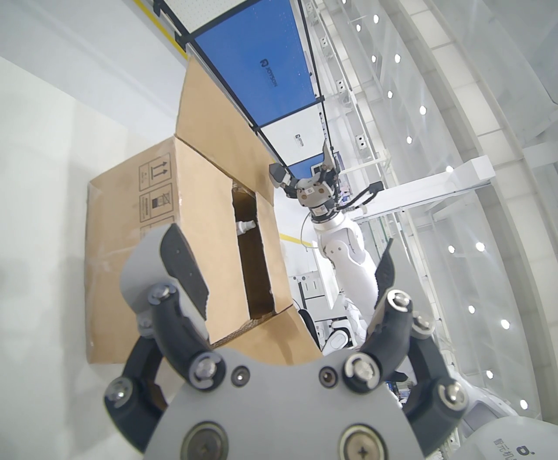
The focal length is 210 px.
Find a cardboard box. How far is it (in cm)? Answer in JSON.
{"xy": [204, 179], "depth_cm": 27.0}
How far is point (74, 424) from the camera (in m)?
0.192
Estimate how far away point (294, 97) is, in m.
2.618
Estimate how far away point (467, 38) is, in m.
3.354
